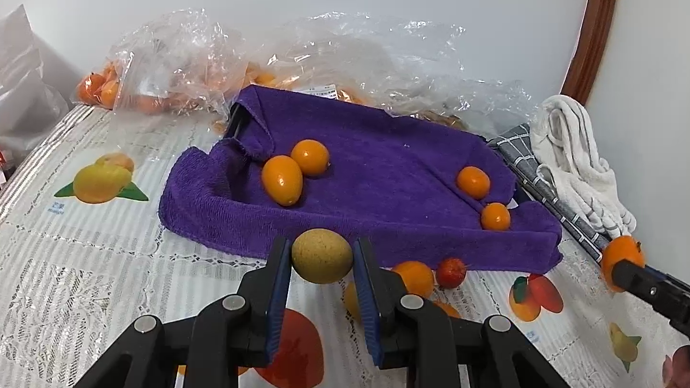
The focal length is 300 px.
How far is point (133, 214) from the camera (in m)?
0.18
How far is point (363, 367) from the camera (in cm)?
13.7
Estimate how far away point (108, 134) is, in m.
0.24
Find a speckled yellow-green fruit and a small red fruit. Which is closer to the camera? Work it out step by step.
Speckled yellow-green fruit: pixel (321, 255), depth ≈ 11.5 cm
Small red fruit: pixel (452, 272), depth ≈ 18.8 cm
Depths: 11.5 < 18.8
Closer to the camera: speckled yellow-green fruit
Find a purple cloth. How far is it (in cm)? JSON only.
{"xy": [388, 188], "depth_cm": 28.1}
